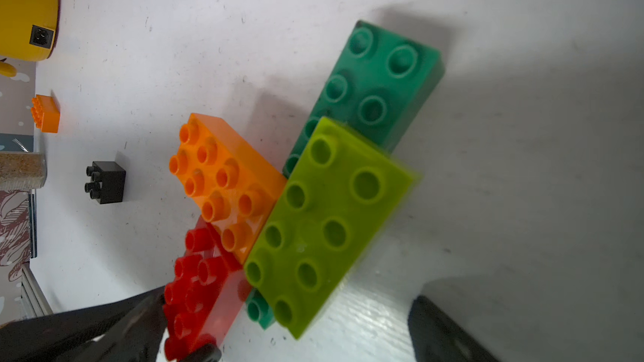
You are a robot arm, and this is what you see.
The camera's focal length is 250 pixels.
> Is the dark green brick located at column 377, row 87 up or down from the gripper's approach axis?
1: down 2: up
2
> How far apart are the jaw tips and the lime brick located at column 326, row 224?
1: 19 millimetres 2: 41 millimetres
2
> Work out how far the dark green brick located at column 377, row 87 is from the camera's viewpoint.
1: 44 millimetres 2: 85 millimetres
2
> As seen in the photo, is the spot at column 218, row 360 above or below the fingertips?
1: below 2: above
1
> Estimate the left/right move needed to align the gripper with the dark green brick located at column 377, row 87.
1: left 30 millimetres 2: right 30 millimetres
2
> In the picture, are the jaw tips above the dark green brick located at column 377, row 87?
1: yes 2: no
2
